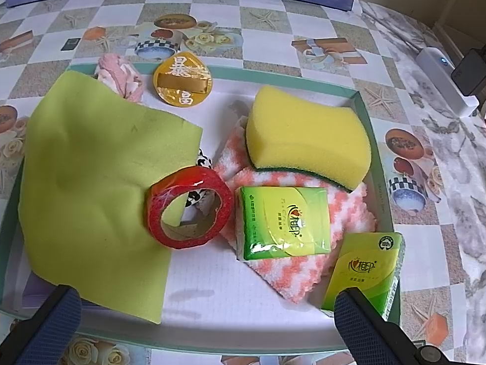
<question>In a per-half count of items, which half's total, left or right, does the lime cloth at pixel <95, 149> not add to?</question>
<answer>right</answer>
<question>For someone standing in front of the camera and facing it, is the lime cloth at pixel <95, 149> to their right or left?</question>
<answer>right</answer>
